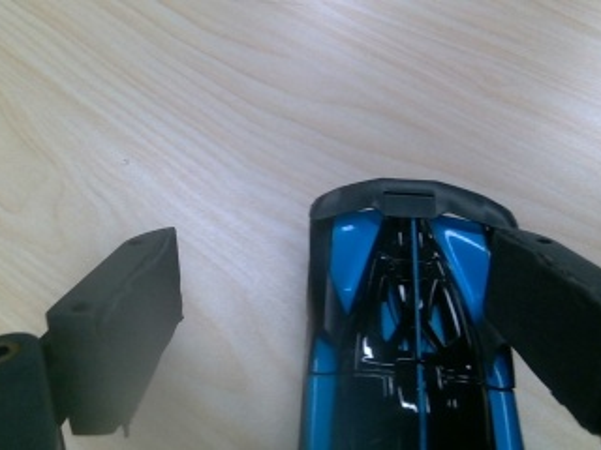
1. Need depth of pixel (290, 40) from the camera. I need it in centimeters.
Pixel (290, 40) sits about 21.9 cm away.
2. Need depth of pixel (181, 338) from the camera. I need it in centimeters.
Pixel (181, 338) sits about 15.2 cm away.
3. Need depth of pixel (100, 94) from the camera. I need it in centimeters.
Pixel (100, 94) sits about 20.5 cm away.
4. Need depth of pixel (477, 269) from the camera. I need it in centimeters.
Pixel (477, 269) sits about 12.1 cm away.
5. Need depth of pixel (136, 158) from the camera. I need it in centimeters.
Pixel (136, 158) sits about 18.8 cm away.
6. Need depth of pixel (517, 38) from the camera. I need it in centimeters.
Pixel (517, 38) sits about 21.6 cm away.
